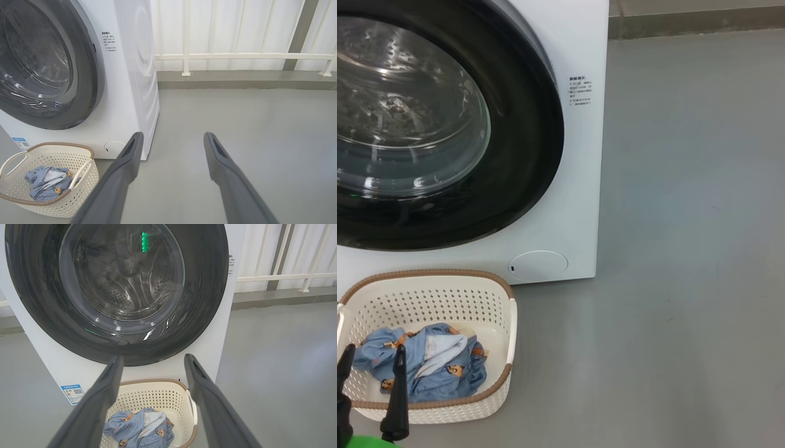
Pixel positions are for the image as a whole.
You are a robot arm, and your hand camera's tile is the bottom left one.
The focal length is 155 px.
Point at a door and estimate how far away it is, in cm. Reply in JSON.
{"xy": [208, 302], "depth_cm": 38.1}
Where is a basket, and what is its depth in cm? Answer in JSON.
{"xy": [152, 397], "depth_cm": 55.2}
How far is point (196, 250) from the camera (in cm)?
33.1
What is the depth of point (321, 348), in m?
0.794
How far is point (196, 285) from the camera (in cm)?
37.2
